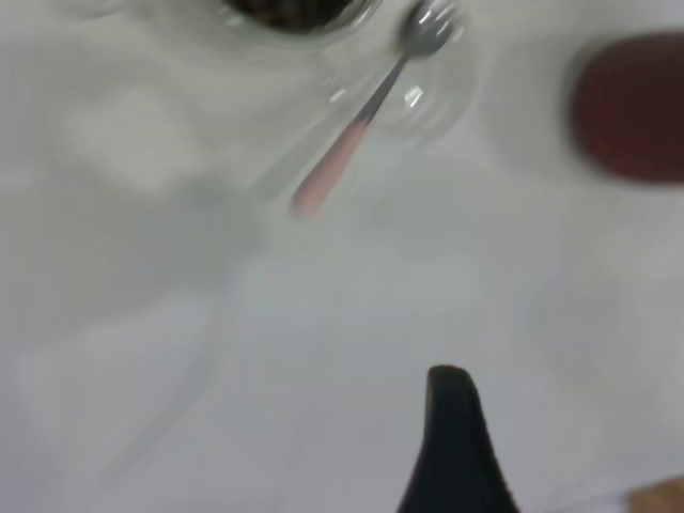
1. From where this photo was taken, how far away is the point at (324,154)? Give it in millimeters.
Roughly 355 mm
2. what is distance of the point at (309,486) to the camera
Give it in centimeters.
Roughly 40.5 cm
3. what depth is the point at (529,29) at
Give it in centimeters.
Roughly 38.4 cm
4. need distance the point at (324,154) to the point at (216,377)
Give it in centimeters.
Roughly 13.7 cm
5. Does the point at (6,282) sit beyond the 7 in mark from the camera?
Yes
